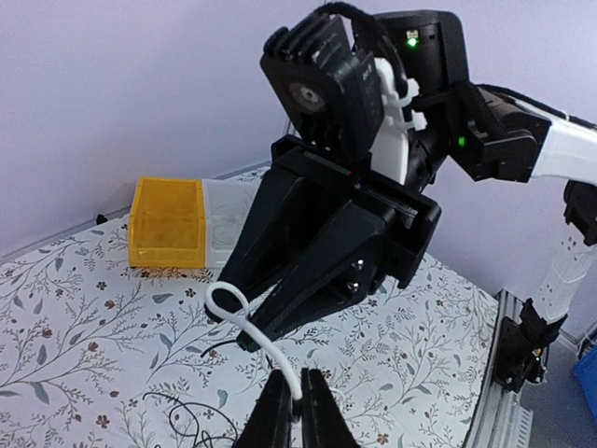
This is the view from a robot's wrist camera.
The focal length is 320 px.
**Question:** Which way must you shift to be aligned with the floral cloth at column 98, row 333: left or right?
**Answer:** left

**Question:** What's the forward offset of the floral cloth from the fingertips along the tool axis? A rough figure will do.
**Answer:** 19cm

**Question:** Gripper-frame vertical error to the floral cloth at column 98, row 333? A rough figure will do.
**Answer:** down: 21cm

